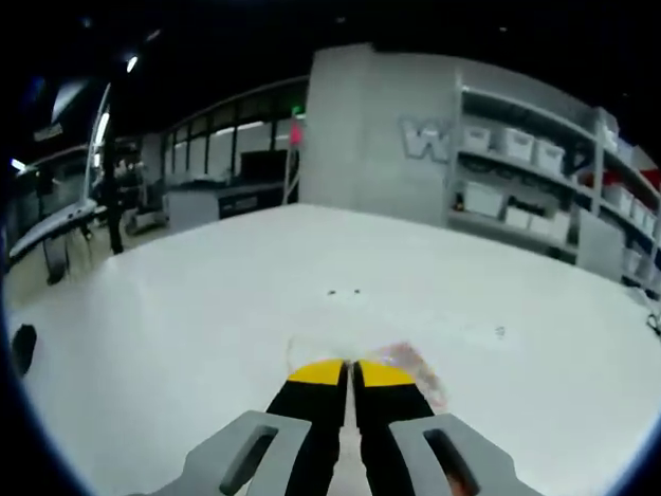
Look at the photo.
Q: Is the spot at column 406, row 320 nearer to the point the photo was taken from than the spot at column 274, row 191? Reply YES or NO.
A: YES
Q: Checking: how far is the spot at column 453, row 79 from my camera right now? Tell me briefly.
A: 1.4 meters.
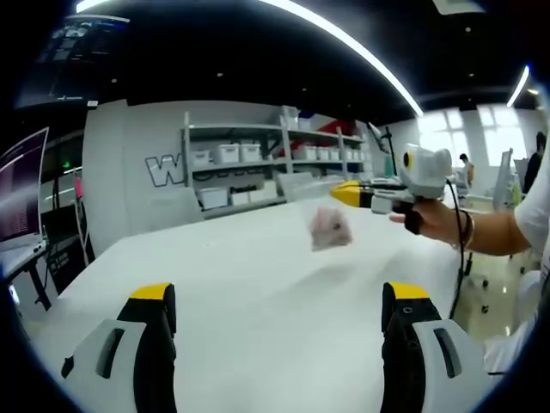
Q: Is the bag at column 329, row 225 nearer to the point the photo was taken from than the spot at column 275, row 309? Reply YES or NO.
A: NO
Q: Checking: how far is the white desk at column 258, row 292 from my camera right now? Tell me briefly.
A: 0.2 meters.
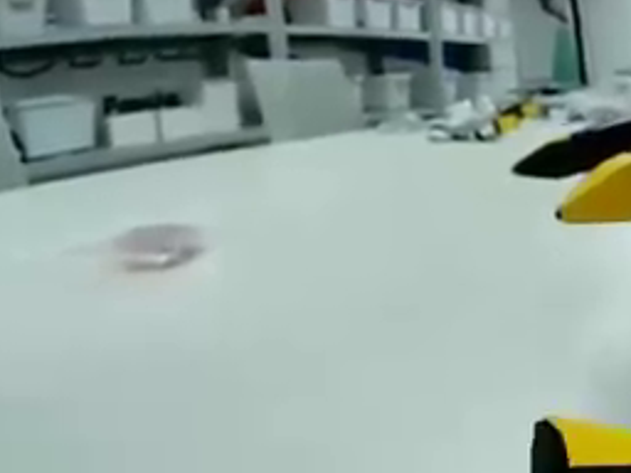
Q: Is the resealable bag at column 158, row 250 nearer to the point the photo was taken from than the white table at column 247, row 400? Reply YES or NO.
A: NO
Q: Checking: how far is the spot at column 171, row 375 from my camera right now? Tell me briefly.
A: 0.2 meters.
